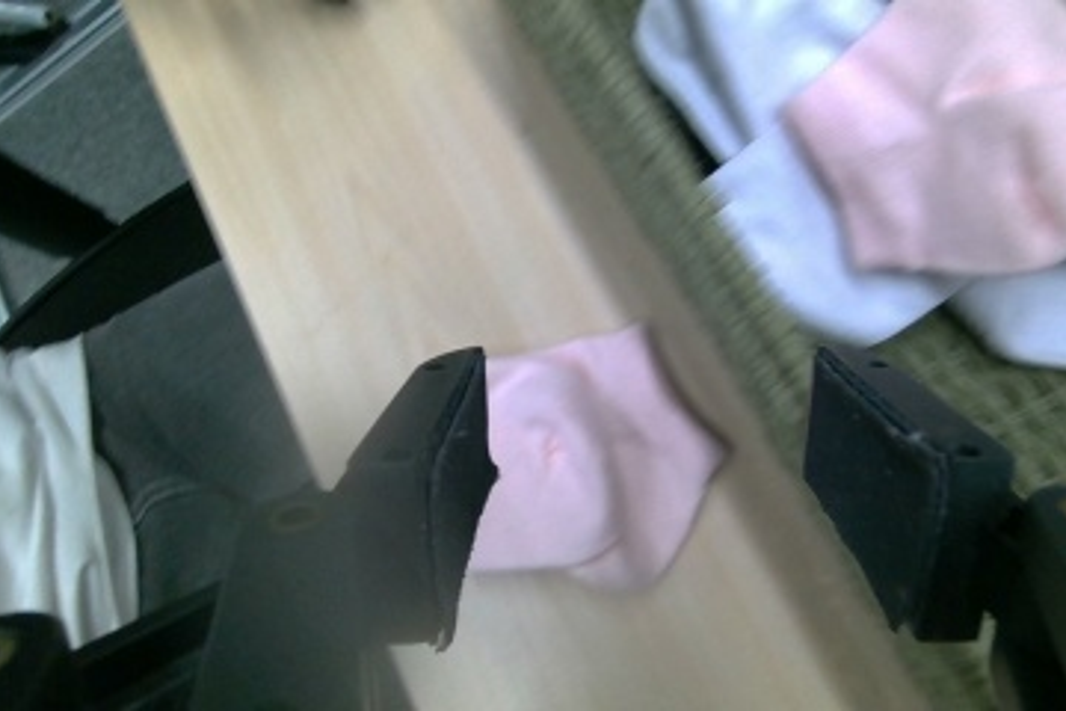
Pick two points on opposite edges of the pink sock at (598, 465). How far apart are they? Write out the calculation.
Real span ≈ 9.7 cm
Edges: (589, 582), (610, 332)
Span in the image = √((610 - 589)² + (582 - 332)²) = 251 px
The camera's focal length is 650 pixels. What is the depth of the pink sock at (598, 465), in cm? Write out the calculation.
Distance from the camera = focal length × real span / span in the image = 650 × 9.7 / 251 = 25.1 cm
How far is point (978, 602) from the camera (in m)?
0.072
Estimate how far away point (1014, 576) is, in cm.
6.5
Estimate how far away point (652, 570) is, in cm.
24.1
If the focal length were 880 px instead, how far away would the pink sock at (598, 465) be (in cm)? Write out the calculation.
Distance from the camera = focal length × real span / span in the image = 880 × 9.7 / 251 = 34.0 cm
